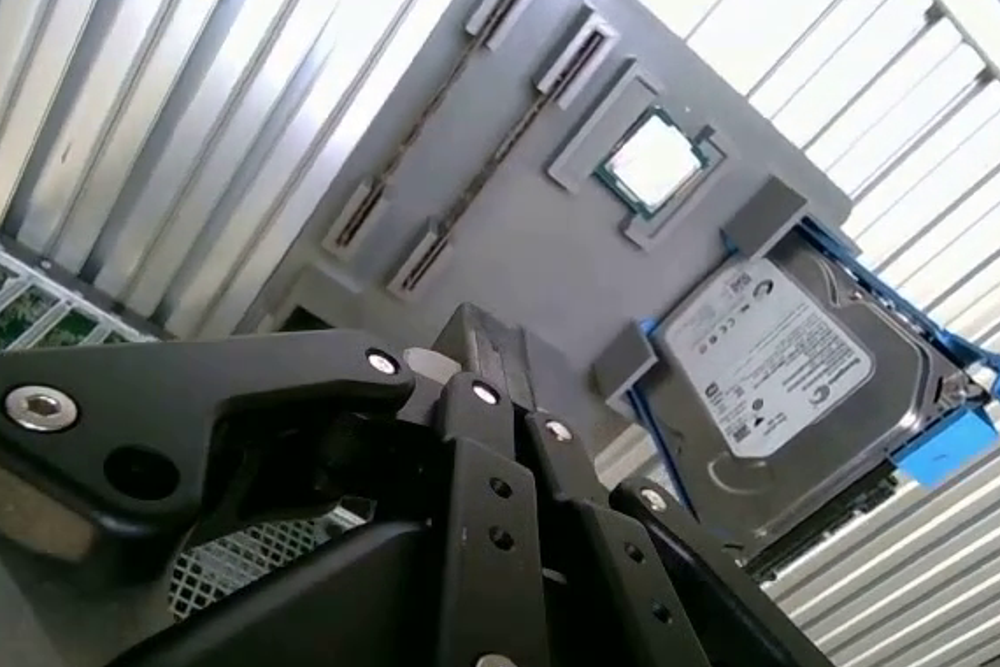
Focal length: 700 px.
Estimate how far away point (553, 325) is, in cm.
35.7
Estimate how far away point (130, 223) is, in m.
0.335
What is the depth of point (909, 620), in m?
0.488
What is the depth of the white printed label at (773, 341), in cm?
27.2
